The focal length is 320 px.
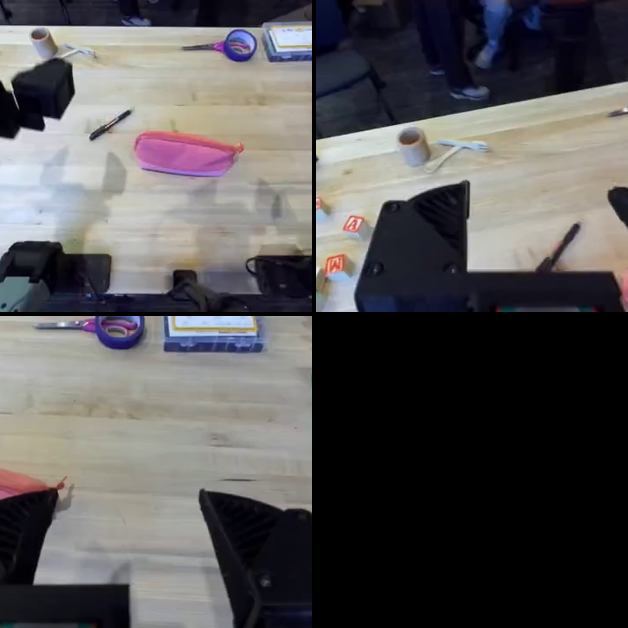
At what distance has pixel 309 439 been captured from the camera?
0.56 metres

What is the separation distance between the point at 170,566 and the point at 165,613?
0.06 meters

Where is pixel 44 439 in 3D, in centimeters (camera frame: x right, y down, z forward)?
(-18.5, -5.4, 51.2)

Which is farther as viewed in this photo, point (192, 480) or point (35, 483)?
point (192, 480)

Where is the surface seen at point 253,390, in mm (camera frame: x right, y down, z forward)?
(175, -149, 591)

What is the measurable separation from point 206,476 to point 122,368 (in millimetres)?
260

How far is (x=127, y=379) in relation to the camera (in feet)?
1.91

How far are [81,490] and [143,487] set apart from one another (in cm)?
9.5

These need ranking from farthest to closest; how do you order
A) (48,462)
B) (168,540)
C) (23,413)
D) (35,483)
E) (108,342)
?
(108,342) > (23,413) > (48,462) > (168,540) > (35,483)

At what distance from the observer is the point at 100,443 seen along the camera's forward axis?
51.9 centimetres

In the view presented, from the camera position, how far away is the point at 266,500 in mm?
502

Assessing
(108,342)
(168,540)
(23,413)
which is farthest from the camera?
(108,342)

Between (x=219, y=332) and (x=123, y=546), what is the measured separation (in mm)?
427

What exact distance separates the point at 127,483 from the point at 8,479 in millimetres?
176

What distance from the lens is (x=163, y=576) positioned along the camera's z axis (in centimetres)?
44.1

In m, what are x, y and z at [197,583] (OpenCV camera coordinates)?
(0.056, 0.152, 0.441)

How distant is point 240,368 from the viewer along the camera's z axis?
2.002 feet

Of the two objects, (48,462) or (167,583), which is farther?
(48,462)

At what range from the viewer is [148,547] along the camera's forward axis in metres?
0.46

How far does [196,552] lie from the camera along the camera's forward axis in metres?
0.46

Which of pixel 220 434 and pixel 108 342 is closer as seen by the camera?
pixel 220 434

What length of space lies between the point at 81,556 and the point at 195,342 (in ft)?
1.42

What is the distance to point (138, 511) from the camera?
0.48 meters
